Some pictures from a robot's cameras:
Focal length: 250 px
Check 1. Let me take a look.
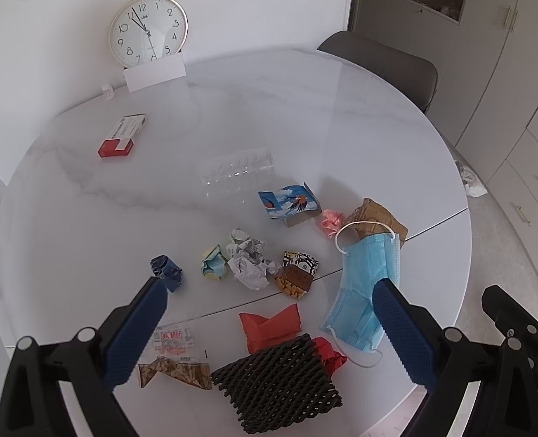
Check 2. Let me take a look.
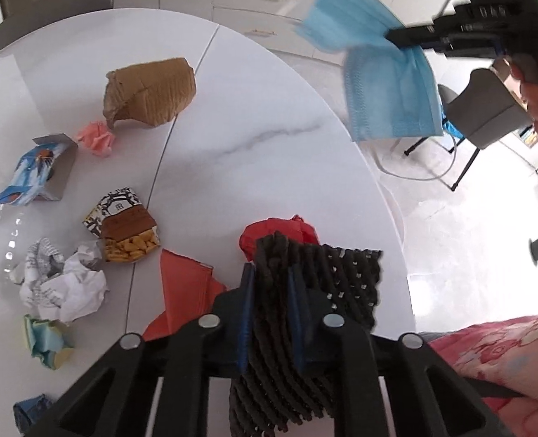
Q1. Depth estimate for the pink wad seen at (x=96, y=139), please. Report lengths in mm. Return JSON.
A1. {"estimate_mm": 185}

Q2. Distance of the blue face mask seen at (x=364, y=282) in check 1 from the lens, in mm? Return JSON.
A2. {"estimate_mm": 298}

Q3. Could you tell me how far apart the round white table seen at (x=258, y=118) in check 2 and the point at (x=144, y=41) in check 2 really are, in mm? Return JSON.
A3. {"estimate_mm": 263}

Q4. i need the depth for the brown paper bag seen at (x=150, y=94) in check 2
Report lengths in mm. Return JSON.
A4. {"estimate_mm": 191}

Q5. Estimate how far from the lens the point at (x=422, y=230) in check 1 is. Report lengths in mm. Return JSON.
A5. {"estimate_mm": 388}

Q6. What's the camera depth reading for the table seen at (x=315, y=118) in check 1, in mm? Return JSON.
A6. {"estimate_mm": 547}

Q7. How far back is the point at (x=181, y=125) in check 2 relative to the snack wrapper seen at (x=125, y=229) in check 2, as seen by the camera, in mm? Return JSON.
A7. {"estimate_mm": 72}

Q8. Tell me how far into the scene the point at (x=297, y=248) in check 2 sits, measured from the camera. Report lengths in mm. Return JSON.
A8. {"estimate_mm": 128}

